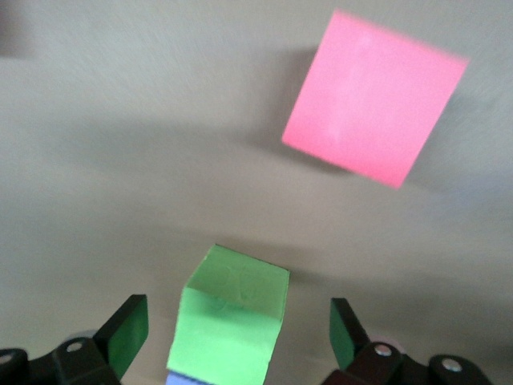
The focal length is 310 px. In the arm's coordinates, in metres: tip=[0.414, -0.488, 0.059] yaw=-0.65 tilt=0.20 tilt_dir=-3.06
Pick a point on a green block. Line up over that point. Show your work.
Green block: pixel (234, 296)
Going straight down, the gripper lands at: (244, 298)
Offset right in the image: about -0.006 m
Offset up in the image: about 0.002 m
Image right, in the arm's axes = (cos(yaw), sin(yaw)) = (cos(-0.65), sin(-0.65)) = (0.796, -0.605)
Image up, in the arm's axes = (-sin(yaw), cos(yaw)) = (0.605, 0.796)
Move = offset right * image right + offset up * image up = -0.006 * (0.796, -0.605) + 0.002 * (0.605, 0.796) = (-0.004, 0.005) m
Target = tip + move = (0.414, -0.488) + (-0.004, 0.005) = (0.410, -0.483) m
Distance to move = sqrt((-0.004)^2 + 0.005^2) = 0.006 m
Lined up to begin with (within 0.02 m)? 0.006 < 0.02, so yes
